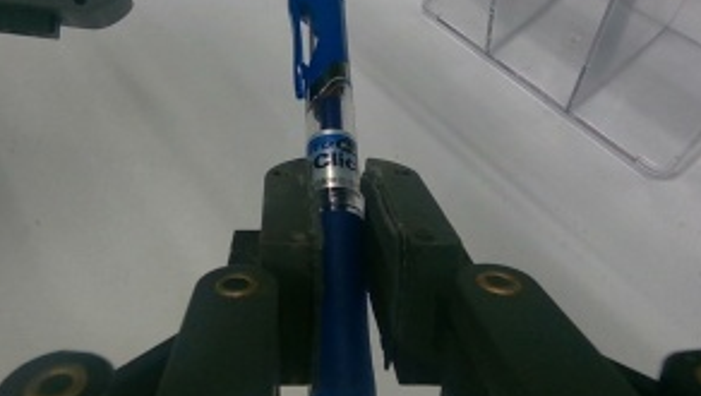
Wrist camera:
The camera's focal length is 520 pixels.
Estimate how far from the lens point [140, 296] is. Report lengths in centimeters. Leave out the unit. 21.4
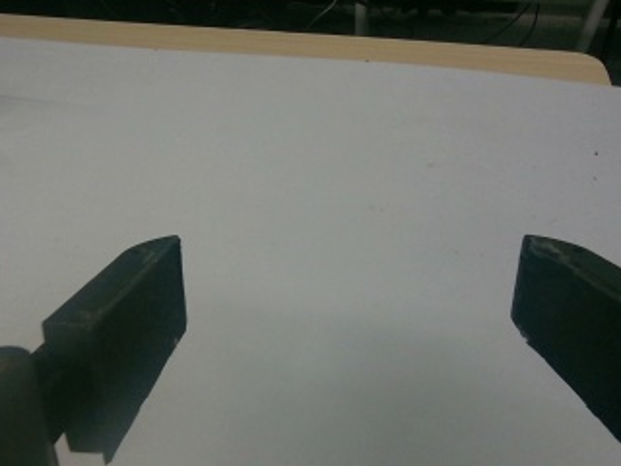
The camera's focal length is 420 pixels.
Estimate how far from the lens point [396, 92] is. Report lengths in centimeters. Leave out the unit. 31.3
